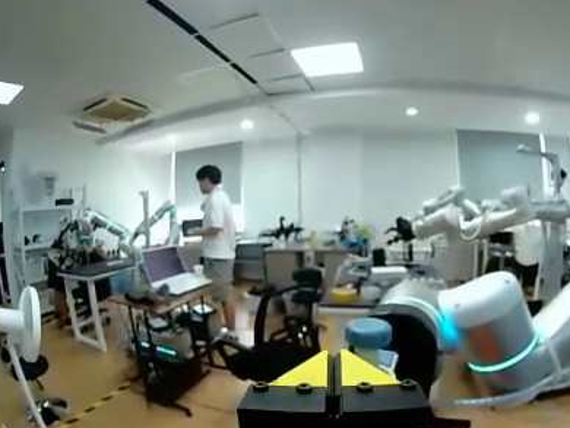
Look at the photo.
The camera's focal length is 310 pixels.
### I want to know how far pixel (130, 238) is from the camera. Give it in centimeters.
240.6 centimeters

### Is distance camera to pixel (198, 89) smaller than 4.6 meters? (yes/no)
yes

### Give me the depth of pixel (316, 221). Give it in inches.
193.7 inches

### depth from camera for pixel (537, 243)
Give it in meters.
2.570 meters

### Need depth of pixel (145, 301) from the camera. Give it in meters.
1.592 meters

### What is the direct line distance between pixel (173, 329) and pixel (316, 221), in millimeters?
3099 millimeters

